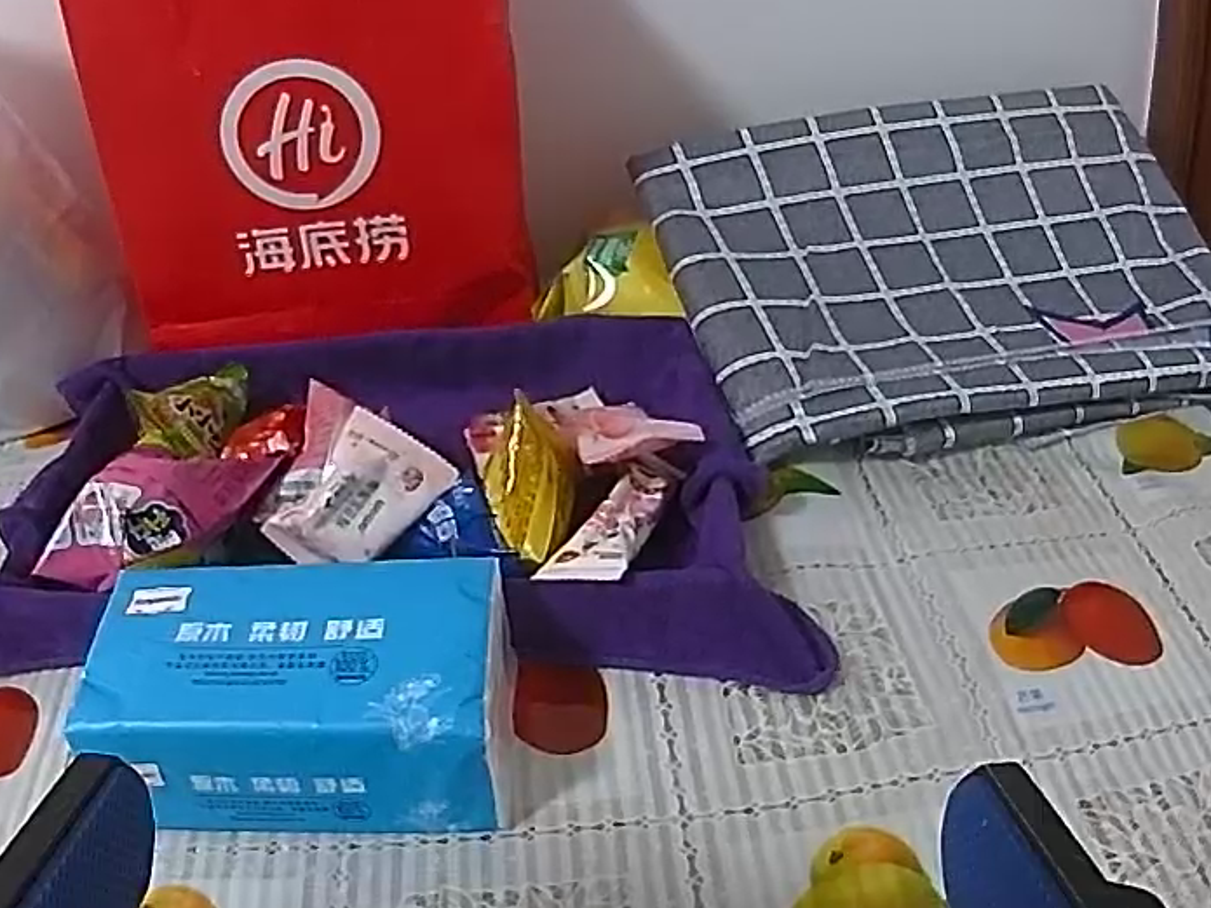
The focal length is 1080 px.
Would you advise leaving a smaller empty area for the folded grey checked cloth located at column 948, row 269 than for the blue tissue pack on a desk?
no

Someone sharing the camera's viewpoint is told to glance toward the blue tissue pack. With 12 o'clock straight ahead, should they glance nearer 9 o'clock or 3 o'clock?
9 o'clock

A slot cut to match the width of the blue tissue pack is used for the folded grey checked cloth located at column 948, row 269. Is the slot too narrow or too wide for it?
too narrow

